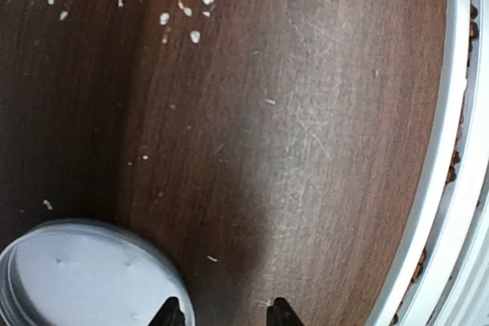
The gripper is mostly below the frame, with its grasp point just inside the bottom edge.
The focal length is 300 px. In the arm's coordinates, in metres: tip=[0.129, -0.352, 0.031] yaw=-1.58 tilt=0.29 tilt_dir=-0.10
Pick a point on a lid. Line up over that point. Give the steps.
Lid: pixel (81, 285)
Spot straight below the gripper: (224, 275)
Offset right in the image: about -0.062 m
Offset up in the image: about -0.007 m
Image right, in the arm's axes = (cos(yaw), sin(yaw)) = (cos(-1.58), sin(-1.58)) = (-0.009, -1.000)
Image up, in the arm's axes = (-sin(yaw), cos(yaw)) = (1.000, -0.009)
Move = offset right * image right + offset up * image up = -0.062 * (-0.009, -1.000) + (-0.007) * (1.000, -0.009) = (-0.006, 0.062) m
Target = tip + move = (0.129, -0.352) + (-0.006, 0.062) = (0.123, -0.290) m
Length of the move = sqrt((-0.006)^2 + 0.062^2) = 0.062 m
Lined up before the move (within 0.02 m)? 0.062 >= 0.02, so no
